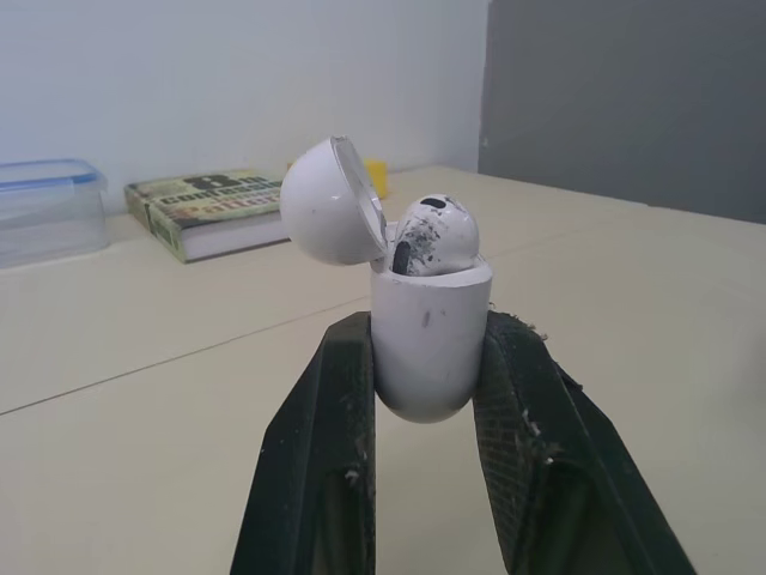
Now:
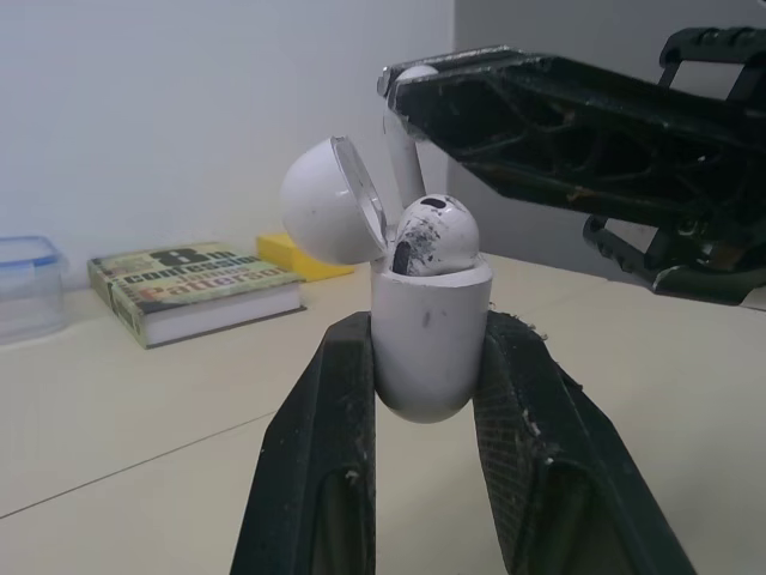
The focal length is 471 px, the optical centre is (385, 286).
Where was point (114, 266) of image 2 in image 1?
[150, 190]
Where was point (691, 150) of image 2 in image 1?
moved
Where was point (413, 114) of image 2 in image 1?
moved
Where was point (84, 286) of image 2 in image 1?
[123, 212]
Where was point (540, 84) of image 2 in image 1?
moved
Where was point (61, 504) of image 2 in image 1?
[117, 386]
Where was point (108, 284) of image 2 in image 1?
[145, 205]
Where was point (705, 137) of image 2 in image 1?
moved
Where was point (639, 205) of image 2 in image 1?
moved
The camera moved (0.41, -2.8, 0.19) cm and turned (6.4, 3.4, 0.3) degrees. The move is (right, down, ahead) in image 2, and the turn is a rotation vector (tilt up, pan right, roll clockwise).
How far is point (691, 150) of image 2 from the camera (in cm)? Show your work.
Same point in image 1: it moved, so can't triangulate
Estimated depth ≈ 8.2 cm
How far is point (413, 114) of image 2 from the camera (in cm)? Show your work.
Same point in image 1: it moved, so can't triangulate
Estimated depth ≈ 7.8 cm
